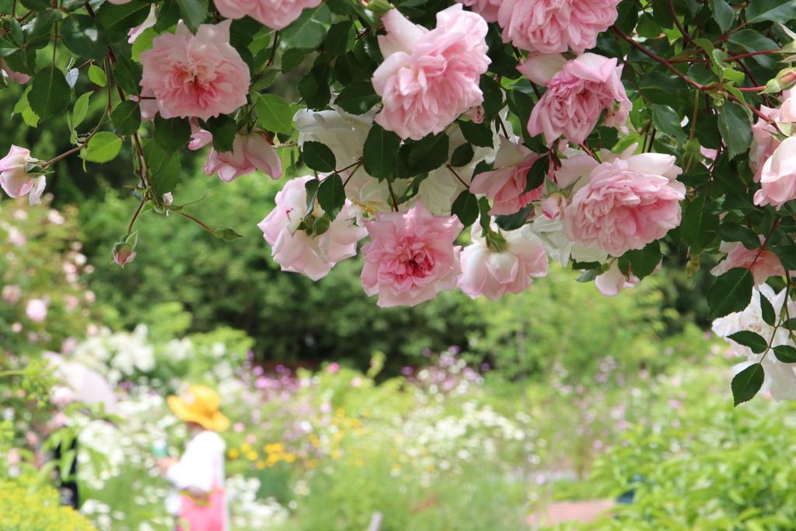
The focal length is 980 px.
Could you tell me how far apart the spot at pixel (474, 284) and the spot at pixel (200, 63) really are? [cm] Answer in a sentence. The spot at pixel (474, 284) and the spot at pixel (200, 63) sit about 60.3 centimetres from each other.
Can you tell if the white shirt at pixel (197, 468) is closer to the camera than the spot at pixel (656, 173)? no
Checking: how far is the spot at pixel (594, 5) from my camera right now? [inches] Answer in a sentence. Measured from the camera, the spot at pixel (594, 5) is 43.5 inches away.
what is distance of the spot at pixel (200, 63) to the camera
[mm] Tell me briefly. The depth of the spot at pixel (200, 63) is 1072 millimetres.
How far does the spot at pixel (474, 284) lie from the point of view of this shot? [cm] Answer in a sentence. The camera sees the spot at pixel (474, 284) at a depth of 150.6 centimetres.
